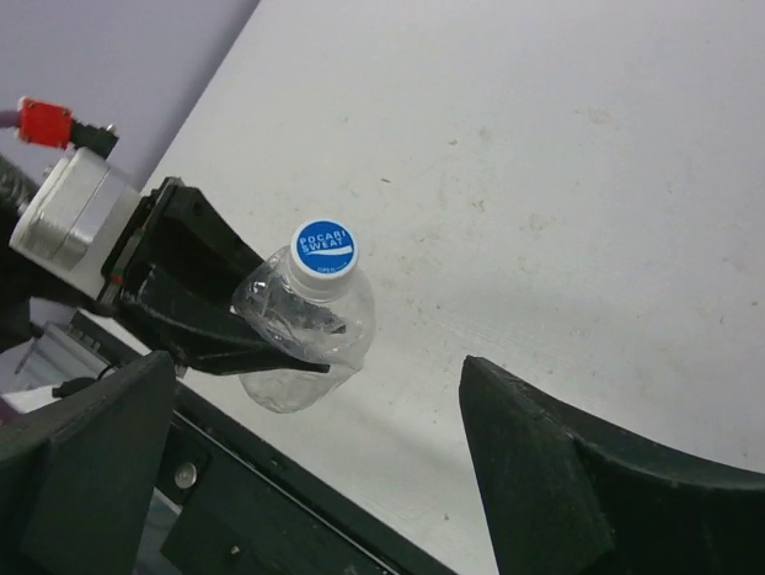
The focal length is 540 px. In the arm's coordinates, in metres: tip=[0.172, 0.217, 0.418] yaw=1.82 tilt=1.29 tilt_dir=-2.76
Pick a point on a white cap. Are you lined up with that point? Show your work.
White cap: pixel (324, 246)
Going straight down, the gripper lands at: (501, 469)
Error right in the image: about -0.018 m
Error up in the image: about 0.061 m
Image right, in the arm's axes = (cos(yaw), sin(yaw)) = (cos(1.82), sin(1.82)) = (-0.247, 0.969)
Image up, in the arm's axes = (-sin(yaw), cos(yaw)) = (-0.969, -0.247)
Move = error right * image right + error up * image up = -0.018 * (-0.247, 0.969) + 0.061 * (-0.969, -0.247) = (-0.055, -0.033) m
New position = tip + move = (0.172, 0.217) + (-0.055, -0.033) = (0.117, 0.184) m
Distance to move = sqrt((-0.055)^2 + (-0.033)^2) = 0.064 m
Lined up (within 0.02 m)? 0.064 >= 0.02, so no
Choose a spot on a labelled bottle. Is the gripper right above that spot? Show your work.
Labelled bottle: pixel (301, 298)
Going straight down, the gripper lands at: (501, 469)
Error right in the image: about -0.040 m
Error up in the image: about 0.050 m
Image right, in the arm's axes = (cos(yaw), sin(yaw)) = (cos(1.82), sin(1.82)) = (-0.247, 0.969)
Image up, in the arm's axes = (-sin(yaw), cos(yaw)) = (-0.969, -0.247)
Move = error right * image right + error up * image up = -0.040 * (-0.247, 0.969) + 0.050 * (-0.969, -0.247) = (-0.039, -0.051) m
New position = tip + move = (0.172, 0.217) + (-0.039, -0.051) = (0.133, 0.166) m
Distance to move = sqrt((-0.039)^2 + (-0.051)^2) = 0.064 m
Lined up (within 0.02 m)? 0.064 >= 0.02, so no
